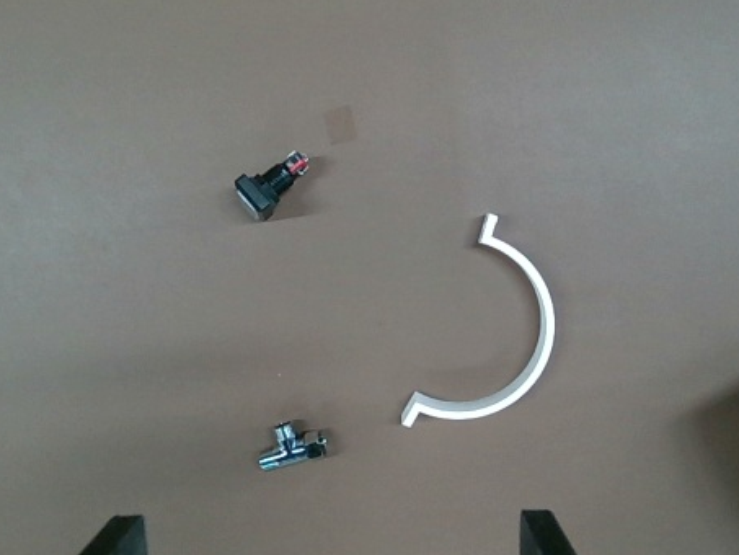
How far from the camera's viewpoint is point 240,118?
0.541 meters

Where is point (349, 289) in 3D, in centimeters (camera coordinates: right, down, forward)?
(-1.7, 1.1, 55.0)

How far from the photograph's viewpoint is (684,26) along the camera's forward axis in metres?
0.516

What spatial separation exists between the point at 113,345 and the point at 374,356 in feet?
0.767

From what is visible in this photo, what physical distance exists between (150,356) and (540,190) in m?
0.371

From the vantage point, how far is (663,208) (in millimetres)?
531

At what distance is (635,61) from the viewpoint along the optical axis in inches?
20.49

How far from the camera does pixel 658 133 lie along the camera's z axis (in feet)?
1.723

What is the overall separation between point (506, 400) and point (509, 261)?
119 mm

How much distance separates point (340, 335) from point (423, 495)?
16.4cm

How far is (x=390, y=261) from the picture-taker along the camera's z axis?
546mm

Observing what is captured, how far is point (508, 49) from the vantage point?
52.5 cm

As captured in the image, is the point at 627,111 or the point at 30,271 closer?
the point at 627,111

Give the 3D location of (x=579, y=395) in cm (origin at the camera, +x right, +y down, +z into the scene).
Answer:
(18.5, 10.4, 55.1)

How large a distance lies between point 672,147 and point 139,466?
0.545 meters

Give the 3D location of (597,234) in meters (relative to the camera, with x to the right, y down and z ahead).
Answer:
(0.195, -0.037, 0.536)

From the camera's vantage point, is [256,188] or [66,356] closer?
[256,188]

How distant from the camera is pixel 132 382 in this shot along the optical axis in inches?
22.35

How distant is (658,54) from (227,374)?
0.456 meters

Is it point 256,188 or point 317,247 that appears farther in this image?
point 317,247

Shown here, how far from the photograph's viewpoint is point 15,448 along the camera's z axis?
22.76 inches
